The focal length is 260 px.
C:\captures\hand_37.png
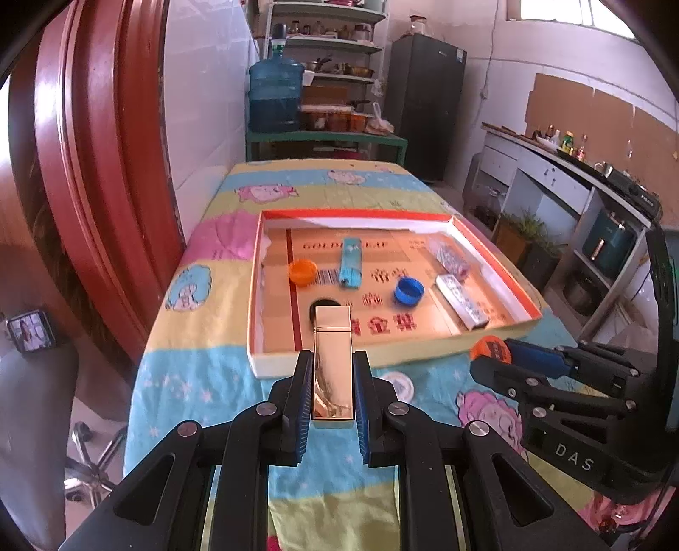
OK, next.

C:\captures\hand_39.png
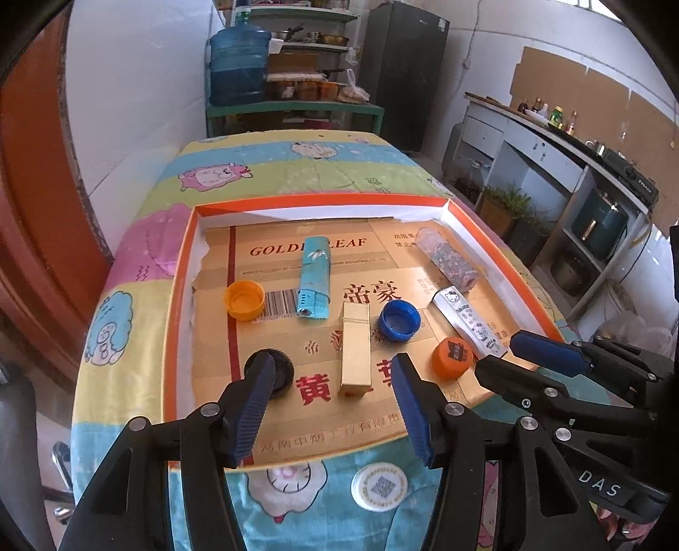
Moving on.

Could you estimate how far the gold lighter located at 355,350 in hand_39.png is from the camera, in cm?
15.7
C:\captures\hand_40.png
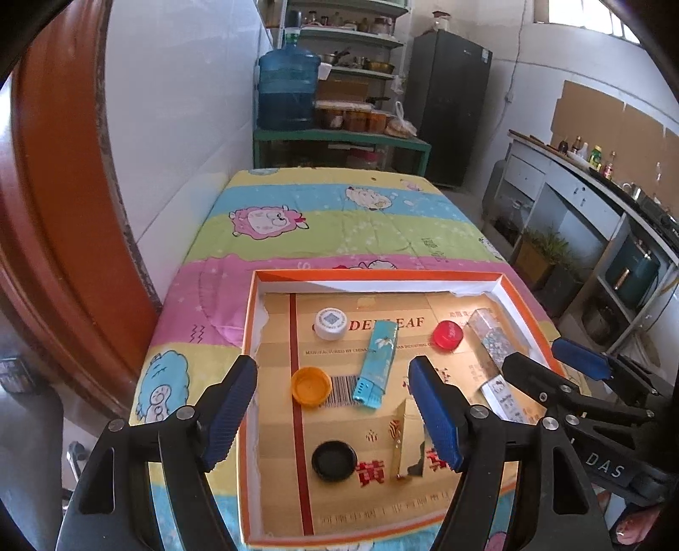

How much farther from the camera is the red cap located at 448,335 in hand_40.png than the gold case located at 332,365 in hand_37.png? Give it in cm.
11.7
